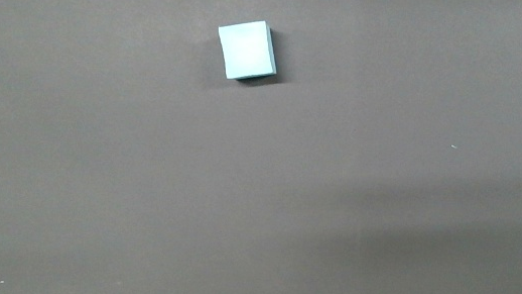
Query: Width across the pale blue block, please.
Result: 6.0cm
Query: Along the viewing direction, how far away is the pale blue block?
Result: 47.3cm
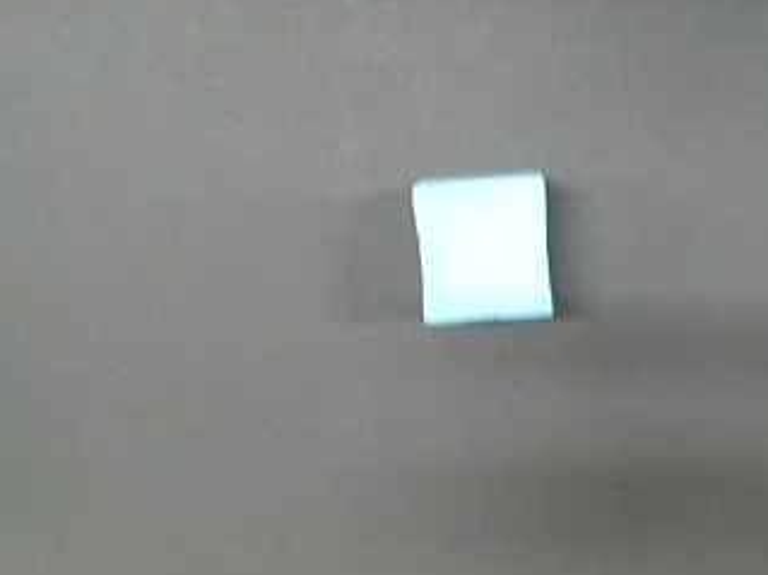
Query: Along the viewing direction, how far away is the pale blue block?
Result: 40.5cm
